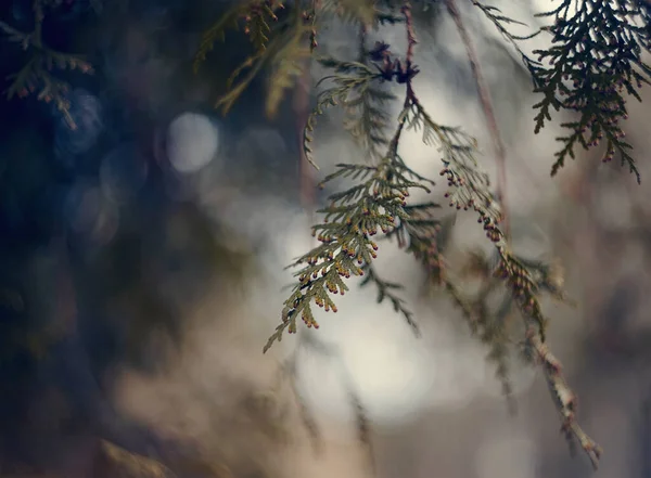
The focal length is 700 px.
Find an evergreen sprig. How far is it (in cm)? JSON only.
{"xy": [348, 235], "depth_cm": 29.0}
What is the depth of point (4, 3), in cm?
41.4
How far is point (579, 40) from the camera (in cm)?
31.8
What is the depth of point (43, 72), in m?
0.36
